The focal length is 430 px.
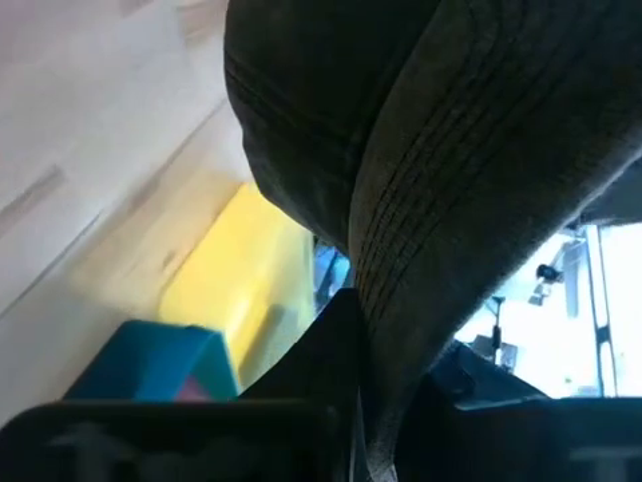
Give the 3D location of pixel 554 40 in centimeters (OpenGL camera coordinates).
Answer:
(3.3, 2.8, -6.0)

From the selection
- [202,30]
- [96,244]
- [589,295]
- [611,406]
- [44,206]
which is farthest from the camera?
[589,295]

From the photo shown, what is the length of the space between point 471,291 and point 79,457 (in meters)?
0.055

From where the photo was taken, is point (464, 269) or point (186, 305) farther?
point (186, 305)

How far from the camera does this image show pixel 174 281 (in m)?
0.366

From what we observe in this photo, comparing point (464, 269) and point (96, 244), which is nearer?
point (464, 269)

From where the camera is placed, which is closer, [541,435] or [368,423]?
[541,435]

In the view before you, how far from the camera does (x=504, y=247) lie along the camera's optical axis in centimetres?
6.5

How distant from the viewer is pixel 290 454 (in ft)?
0.116

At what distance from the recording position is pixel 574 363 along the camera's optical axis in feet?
9.972

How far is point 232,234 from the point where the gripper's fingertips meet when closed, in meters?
0.356

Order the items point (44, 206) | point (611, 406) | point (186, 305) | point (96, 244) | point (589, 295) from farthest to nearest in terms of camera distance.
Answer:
point (589, 295) > point (186, 305) > point (96, 244) > point (44, 206) > point (611, 406)

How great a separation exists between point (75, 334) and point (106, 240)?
0.060 m

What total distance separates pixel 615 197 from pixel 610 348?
10.713 ft

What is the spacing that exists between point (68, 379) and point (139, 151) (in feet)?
0.496

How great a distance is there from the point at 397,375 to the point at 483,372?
1.8 cm

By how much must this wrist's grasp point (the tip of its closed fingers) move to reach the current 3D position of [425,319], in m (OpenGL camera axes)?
(0.005, 0.005, 0.034)

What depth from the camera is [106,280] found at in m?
0.287

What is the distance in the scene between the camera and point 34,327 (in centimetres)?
24.0

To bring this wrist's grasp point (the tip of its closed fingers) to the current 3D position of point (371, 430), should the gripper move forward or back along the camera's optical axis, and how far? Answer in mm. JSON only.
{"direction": "back", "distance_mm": 29}

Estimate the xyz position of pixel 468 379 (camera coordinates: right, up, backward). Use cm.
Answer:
(2.1, -2.0, -6.2)

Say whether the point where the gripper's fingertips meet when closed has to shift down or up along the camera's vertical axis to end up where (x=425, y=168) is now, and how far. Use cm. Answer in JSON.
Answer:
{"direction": "up", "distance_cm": 3.1}

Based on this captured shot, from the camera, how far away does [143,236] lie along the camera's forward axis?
0.313 metres

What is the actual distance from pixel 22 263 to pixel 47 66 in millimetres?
98

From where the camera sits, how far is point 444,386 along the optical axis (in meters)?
0.061

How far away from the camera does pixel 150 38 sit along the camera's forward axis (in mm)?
272

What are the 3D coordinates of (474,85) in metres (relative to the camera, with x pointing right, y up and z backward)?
(0.024, 0.025, -0.068)
